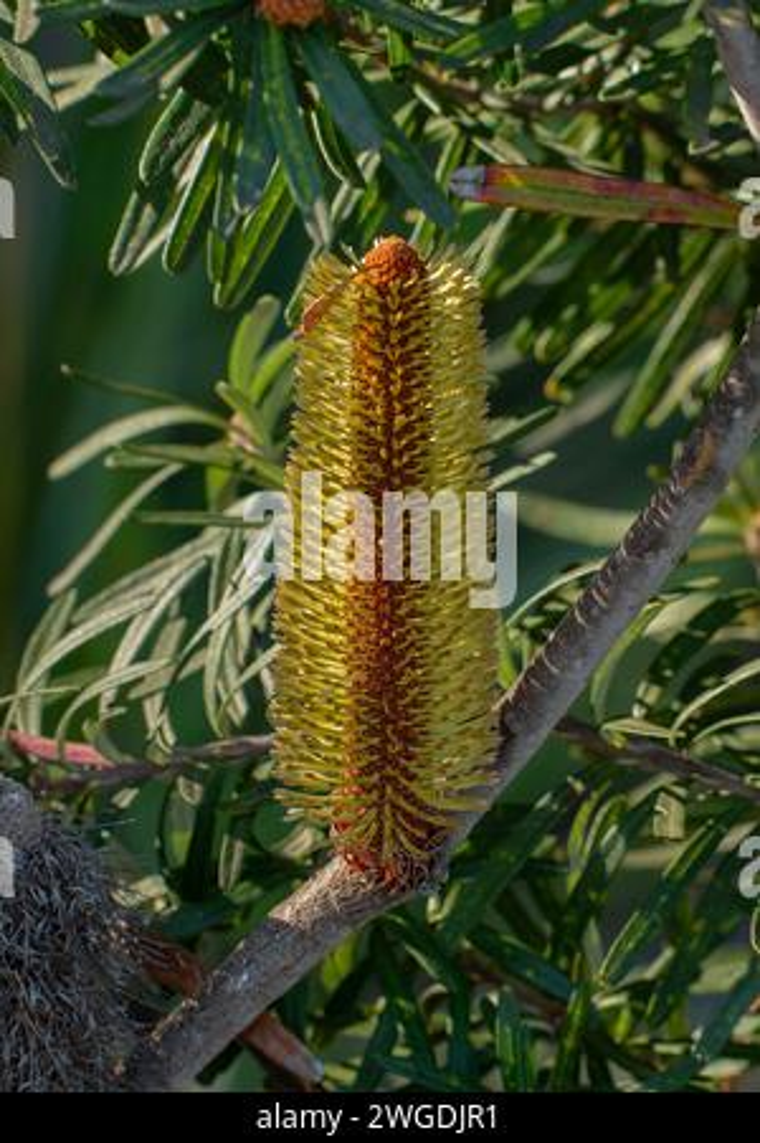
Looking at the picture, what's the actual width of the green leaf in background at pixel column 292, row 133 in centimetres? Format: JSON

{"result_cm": 1}

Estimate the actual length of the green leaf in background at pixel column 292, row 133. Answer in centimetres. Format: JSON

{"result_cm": 6}

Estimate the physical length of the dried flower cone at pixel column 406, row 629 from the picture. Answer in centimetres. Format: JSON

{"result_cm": 17}

